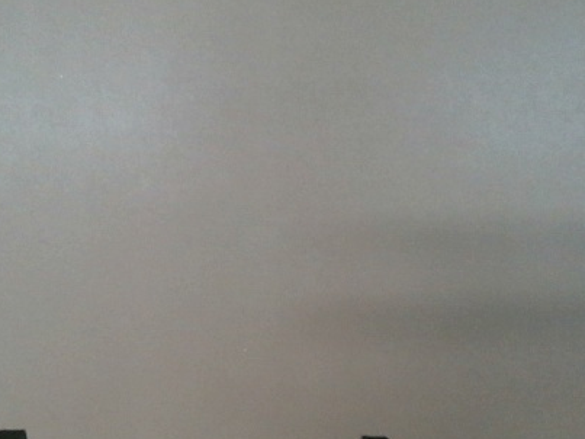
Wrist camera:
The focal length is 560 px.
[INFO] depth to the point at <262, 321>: 60.2 cm
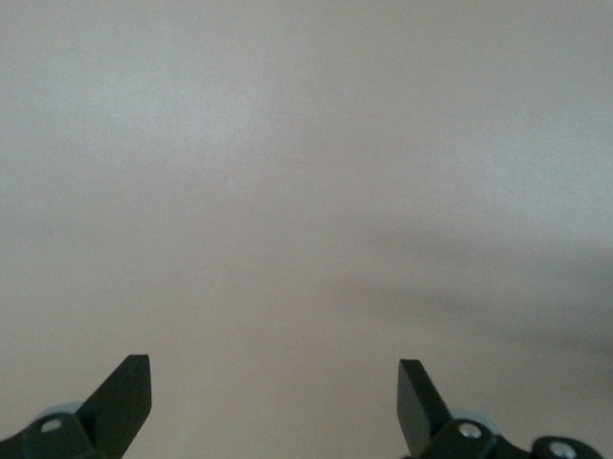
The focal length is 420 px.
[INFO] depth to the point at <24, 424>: 62.1 cm
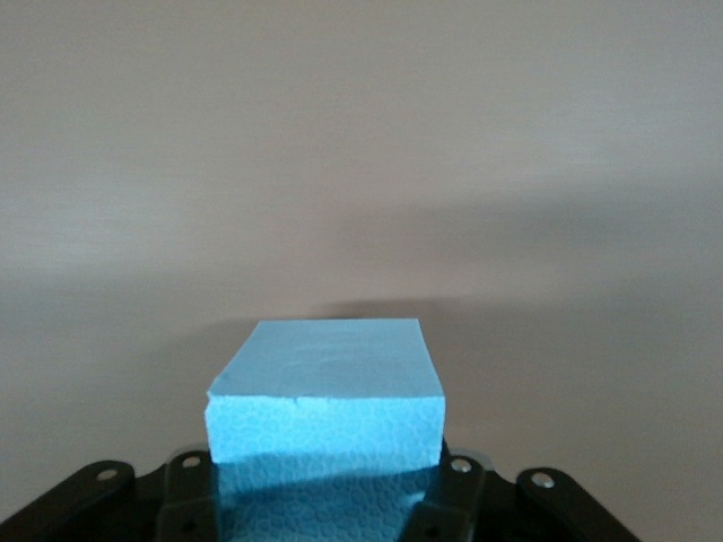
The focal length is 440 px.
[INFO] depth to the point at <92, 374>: 19.8 cm
